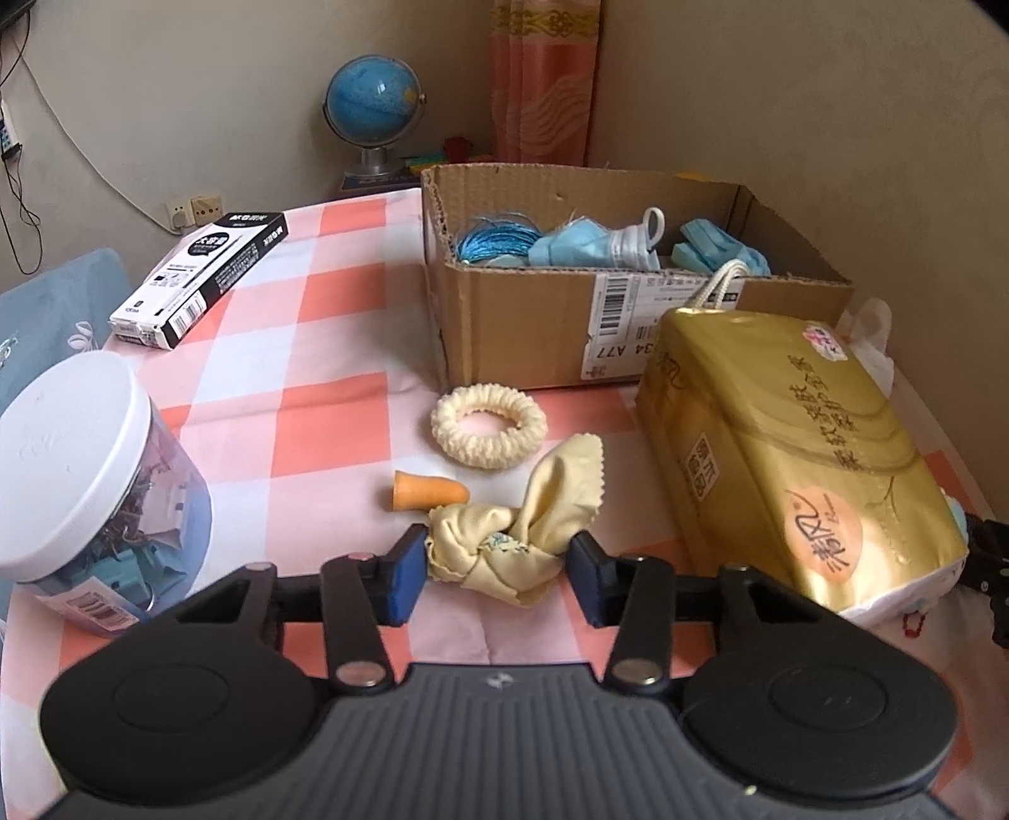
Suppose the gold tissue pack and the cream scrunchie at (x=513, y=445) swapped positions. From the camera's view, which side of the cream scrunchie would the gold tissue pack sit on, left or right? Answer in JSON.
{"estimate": "left"}
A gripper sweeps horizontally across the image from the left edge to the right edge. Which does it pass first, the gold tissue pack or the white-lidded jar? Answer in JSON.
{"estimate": "the white-lidded jar"}
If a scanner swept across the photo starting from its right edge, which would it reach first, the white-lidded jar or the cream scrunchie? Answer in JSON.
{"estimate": "the cream scrunchie"}
